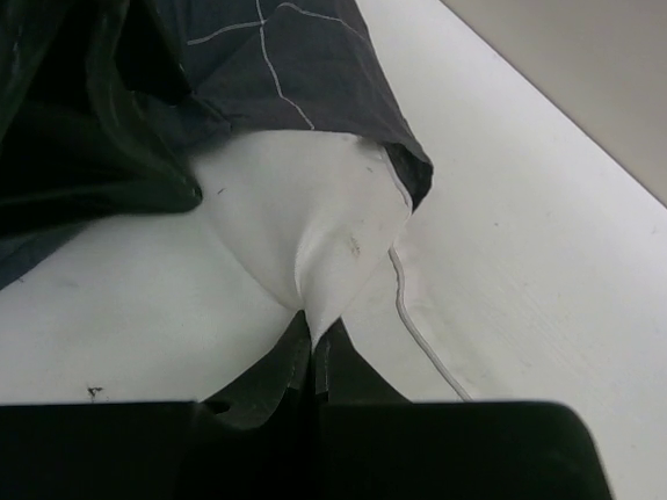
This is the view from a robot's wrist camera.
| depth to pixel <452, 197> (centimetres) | 42.9 |
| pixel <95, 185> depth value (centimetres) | 14.0 |
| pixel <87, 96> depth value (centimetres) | 11.0 |
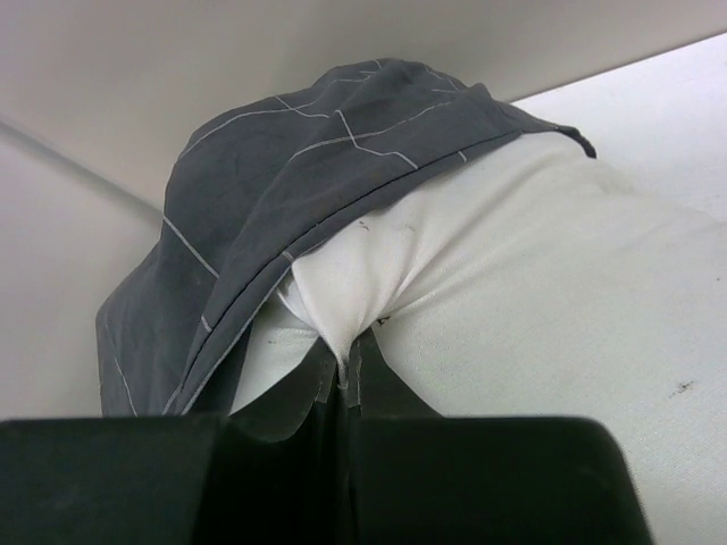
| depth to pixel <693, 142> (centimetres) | 30.8 |
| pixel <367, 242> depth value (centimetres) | 15.1 |
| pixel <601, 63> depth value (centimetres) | 37.3 |
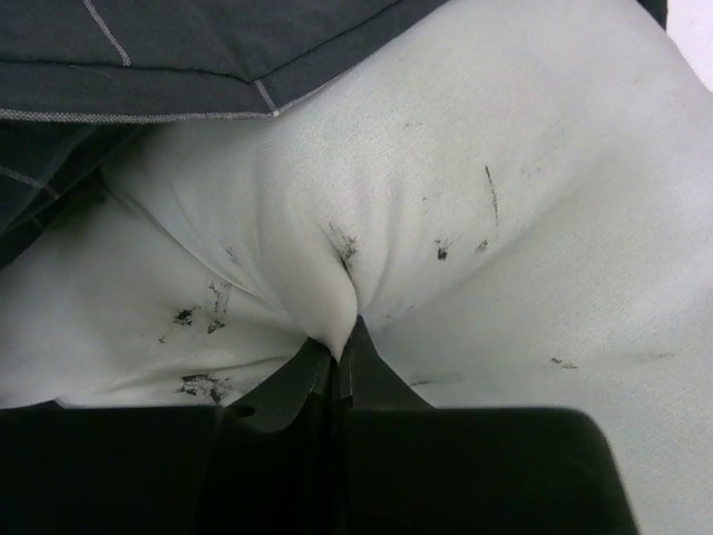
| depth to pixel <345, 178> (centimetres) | 13.0 |
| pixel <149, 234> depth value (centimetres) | 14.3 |
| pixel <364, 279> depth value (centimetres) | 13.3 |
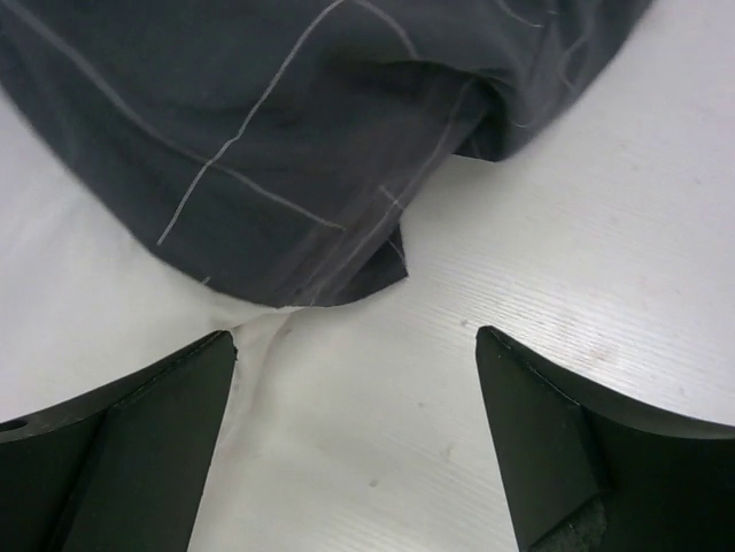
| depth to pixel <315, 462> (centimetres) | 30.5 |
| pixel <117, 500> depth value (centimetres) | 8.1 |
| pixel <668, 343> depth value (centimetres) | 29.5 |
